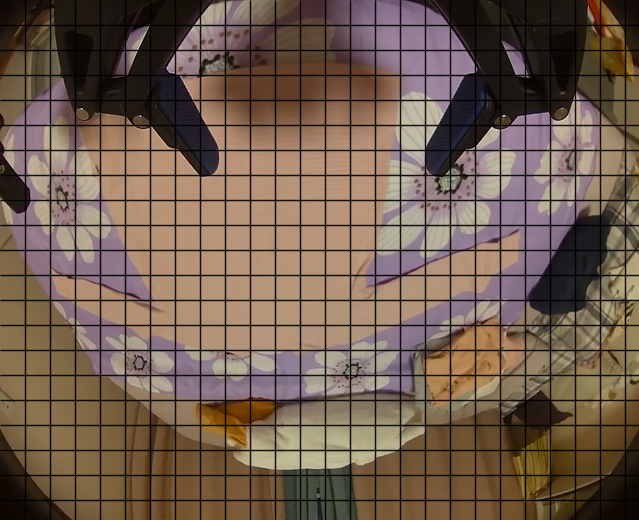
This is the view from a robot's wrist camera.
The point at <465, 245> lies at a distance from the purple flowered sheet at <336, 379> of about 0.451 meters.
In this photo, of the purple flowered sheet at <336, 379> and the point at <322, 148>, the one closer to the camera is the point at <322, 148>.
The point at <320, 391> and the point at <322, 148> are 0.574 meters apart.
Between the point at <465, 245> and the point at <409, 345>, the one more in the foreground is the point at <465, 245>.
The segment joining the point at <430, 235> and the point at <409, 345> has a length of 0.347 meters.
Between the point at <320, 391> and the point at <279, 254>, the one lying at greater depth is the point at <320, 391>.
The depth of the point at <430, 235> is 0.348 meters.
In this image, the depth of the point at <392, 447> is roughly 0.468 meters.
